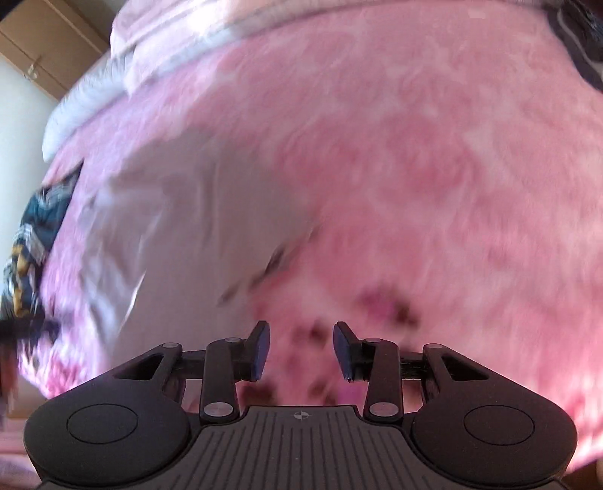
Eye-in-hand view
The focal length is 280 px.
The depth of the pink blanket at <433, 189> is 243 millimetres.
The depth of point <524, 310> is 169 millimetres.
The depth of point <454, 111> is 268 millimetres.
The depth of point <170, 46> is 522 millimetres.
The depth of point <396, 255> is 232 millimetres.
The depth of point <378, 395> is 61 millimetres.
